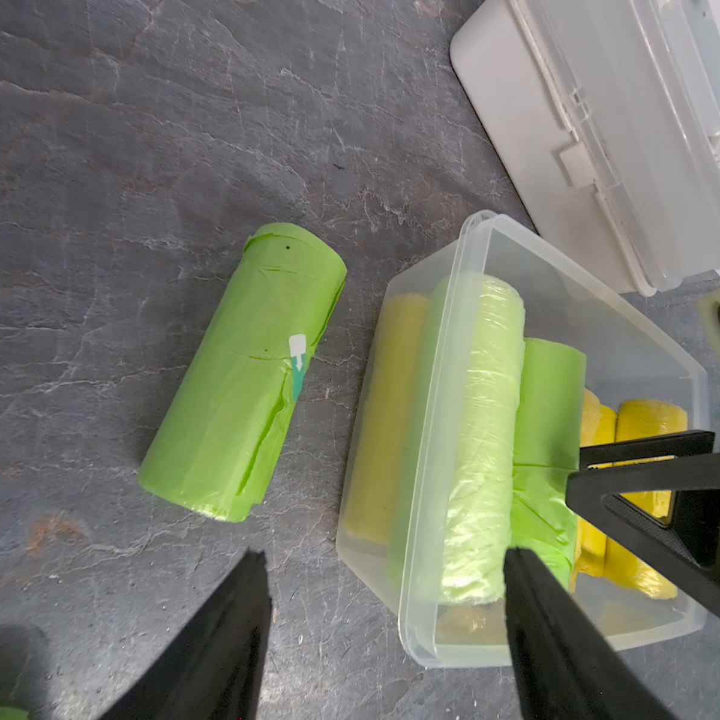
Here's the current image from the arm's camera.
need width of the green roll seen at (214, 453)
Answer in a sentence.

I'd put it at 2 inches.

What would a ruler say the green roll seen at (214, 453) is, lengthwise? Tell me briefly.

5 inches.

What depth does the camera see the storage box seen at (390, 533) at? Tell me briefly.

Estimated at 7 inches.

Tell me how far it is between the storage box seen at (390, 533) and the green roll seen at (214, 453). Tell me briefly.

roughly 3 inches

